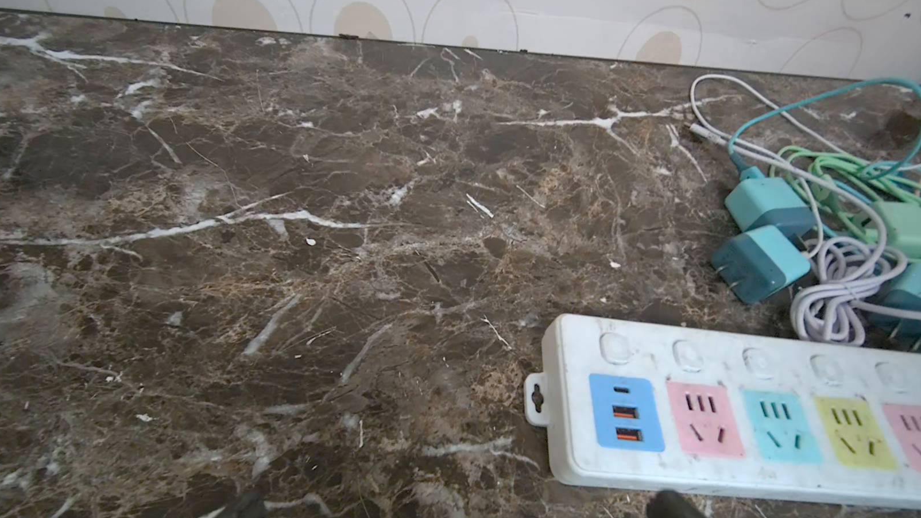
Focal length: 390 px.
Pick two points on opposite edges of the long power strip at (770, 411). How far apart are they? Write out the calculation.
Actual span ≈ 8.7 cm
Opposite edges: (765, 497), (776, 339)
Span in pixels = √((776 - 765)² + (497 - 339)²) = 158 px
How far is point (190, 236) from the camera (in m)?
0.237
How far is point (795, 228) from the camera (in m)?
0.286
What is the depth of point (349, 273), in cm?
24.0
